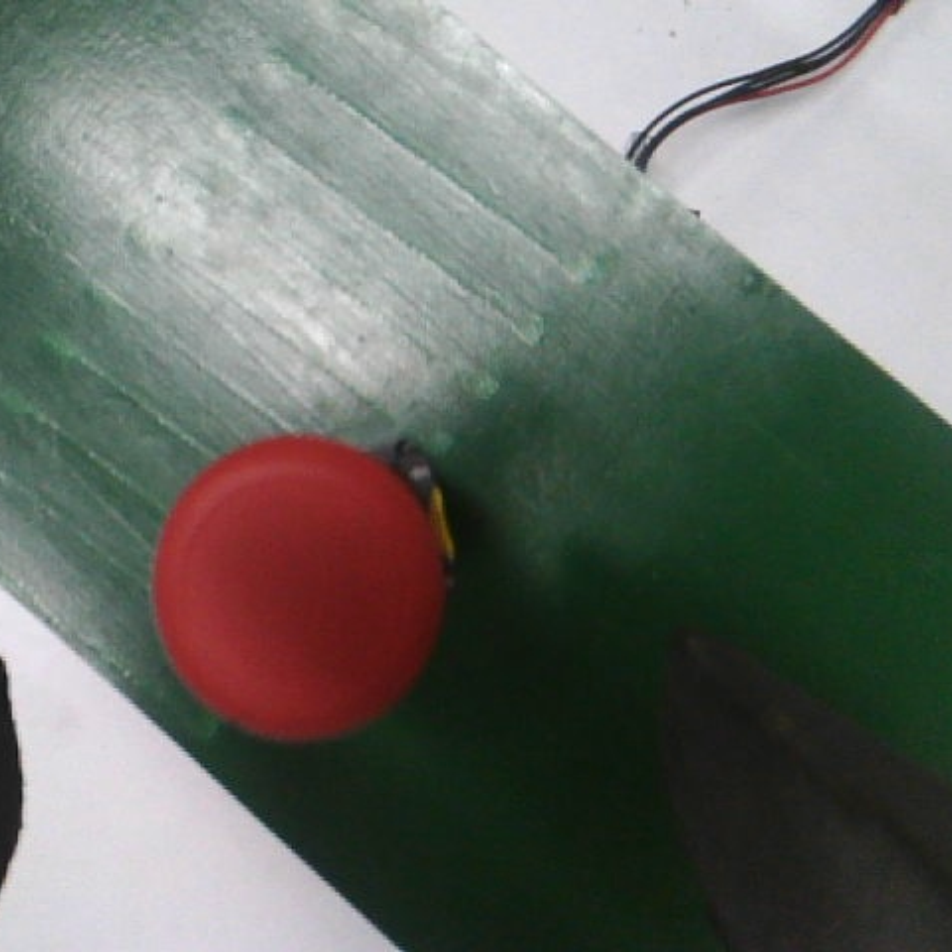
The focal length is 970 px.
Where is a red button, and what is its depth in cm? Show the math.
Location: (298, 566)
Edge pixels: (300, 437), (300, 738)
Size in pixels = 738 - 437 = 301 px
True size ≈ 3.8 cm
Depth = focal length * true size / size in pixels = 970 * 3.8 / 301 = 12.2 cm
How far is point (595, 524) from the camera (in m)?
0.187
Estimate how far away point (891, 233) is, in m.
0.247
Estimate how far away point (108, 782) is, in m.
0.272
